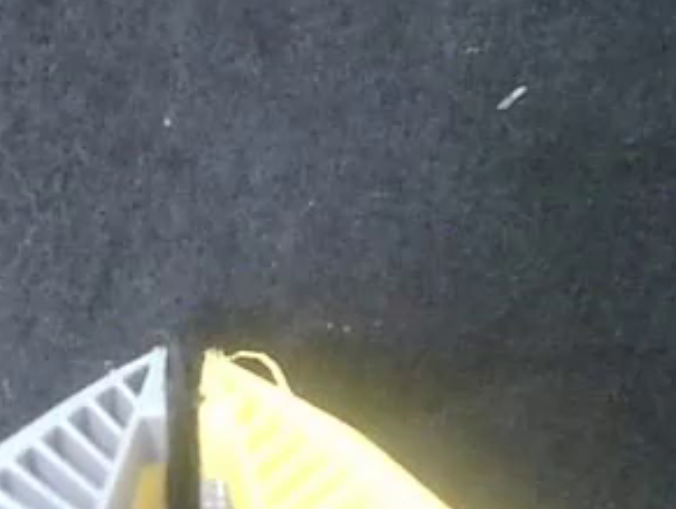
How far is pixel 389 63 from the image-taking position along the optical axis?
0.467ft

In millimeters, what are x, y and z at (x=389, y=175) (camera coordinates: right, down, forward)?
(7, -11, 142)

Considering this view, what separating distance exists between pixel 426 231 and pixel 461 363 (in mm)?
18

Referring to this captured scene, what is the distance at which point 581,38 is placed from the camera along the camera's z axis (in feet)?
0.47

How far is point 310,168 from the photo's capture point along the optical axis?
0.14 metres

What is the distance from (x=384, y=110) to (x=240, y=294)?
31mm

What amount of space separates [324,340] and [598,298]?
0.122ft

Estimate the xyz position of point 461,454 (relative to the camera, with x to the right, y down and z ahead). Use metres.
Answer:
(0.016, 0.026, 0.142)

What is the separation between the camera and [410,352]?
0.465 feet

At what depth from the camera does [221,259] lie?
0.14 m

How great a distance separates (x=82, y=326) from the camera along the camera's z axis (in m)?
0.14

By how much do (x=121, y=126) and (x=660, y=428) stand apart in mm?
82

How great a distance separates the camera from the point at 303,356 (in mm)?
141

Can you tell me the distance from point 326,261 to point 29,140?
0.142 feet

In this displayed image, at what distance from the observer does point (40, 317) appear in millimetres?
140

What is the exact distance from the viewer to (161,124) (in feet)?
0.46

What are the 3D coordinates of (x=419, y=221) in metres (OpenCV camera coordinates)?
(0.011, -0.004, 0.142)

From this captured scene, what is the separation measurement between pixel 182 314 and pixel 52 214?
22 mm
